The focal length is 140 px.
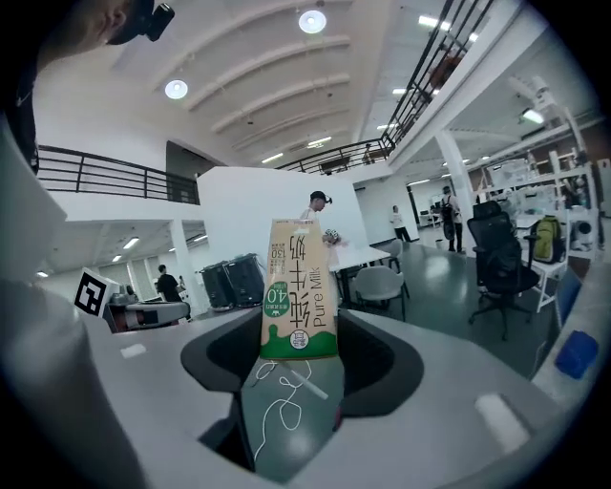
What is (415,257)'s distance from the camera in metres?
2.829

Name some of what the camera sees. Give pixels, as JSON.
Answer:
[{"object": "carton", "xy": [297, 296]}]

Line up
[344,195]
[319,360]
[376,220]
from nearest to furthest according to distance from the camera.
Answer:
[319,360]
[344,195]
[376,220]

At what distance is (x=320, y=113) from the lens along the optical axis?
179.08 inches

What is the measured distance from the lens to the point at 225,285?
2.761 metres

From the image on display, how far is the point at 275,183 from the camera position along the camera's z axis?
2.993m

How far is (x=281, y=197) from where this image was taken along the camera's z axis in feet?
9.830

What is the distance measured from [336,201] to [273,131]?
4.910 meters

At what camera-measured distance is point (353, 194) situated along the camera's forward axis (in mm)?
2713

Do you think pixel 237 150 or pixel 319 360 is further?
pixel 237 150

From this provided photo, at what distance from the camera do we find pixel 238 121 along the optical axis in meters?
4.154

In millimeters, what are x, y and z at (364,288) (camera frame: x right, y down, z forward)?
(529, 434, 1205)

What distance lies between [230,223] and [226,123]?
4.013 m

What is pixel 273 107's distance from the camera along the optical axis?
3969mm

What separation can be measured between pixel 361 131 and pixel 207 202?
623.4cm

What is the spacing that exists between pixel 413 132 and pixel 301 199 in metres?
2.737

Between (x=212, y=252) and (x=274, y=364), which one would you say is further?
(x=212, y=252)

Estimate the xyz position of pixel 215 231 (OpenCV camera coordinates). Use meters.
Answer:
(-2.301, -0.228, 3.349)
